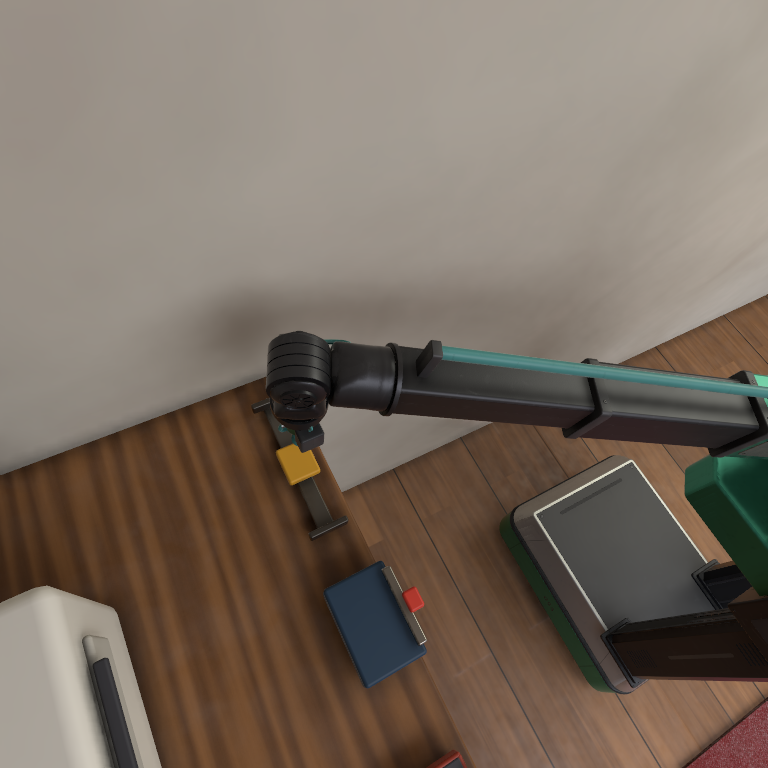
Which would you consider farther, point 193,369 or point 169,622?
point 193,369

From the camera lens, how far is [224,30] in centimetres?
42.0

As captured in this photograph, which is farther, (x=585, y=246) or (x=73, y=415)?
(x=585, y=246)

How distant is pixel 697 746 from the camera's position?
158.0 cm

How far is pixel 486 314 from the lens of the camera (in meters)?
1.130

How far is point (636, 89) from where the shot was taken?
731 mm

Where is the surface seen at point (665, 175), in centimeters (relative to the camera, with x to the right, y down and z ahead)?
(51.5, -38.2, 98.7)

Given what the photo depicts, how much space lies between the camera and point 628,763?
1538 mm

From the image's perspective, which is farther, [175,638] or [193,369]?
[193,369]

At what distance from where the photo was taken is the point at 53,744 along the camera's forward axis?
467mm

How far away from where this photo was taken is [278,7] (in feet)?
1.392

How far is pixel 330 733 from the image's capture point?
681mm

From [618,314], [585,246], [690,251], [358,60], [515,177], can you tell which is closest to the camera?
[358,60]

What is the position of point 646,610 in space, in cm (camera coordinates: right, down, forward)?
(73.0, 63.0, 149.8)

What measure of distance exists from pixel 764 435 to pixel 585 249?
0.524 m

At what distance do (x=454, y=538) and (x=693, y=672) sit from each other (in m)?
0.759

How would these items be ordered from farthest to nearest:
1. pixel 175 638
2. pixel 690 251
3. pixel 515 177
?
pixel 690 251, pixel 515 177, pixel 175 638

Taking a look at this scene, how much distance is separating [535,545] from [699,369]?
47.34 inches

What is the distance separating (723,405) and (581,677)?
1.269 metres

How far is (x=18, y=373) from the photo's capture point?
2.047 feet

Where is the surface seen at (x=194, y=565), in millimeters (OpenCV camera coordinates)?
(-265, 254, 753)

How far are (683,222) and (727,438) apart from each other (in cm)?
69.6

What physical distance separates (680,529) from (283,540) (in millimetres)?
1352
